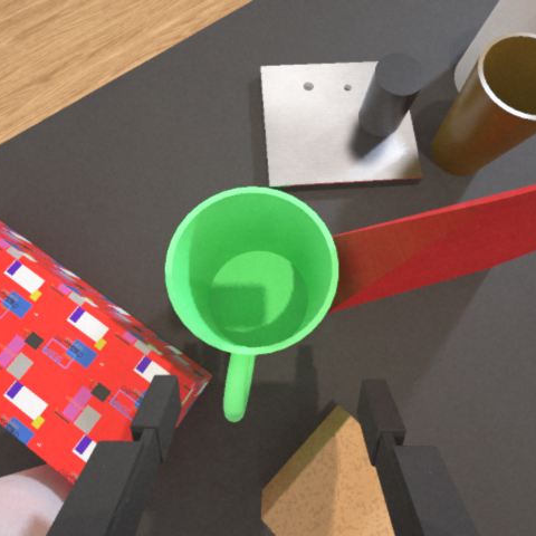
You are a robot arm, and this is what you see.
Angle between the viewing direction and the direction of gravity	14°
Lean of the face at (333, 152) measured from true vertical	90°
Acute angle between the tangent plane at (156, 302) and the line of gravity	90°
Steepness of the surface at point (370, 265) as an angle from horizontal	90°
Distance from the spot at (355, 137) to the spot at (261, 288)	15 cm
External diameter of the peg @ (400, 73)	4 cm
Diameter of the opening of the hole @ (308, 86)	1 cm
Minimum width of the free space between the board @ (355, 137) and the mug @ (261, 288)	5 cm
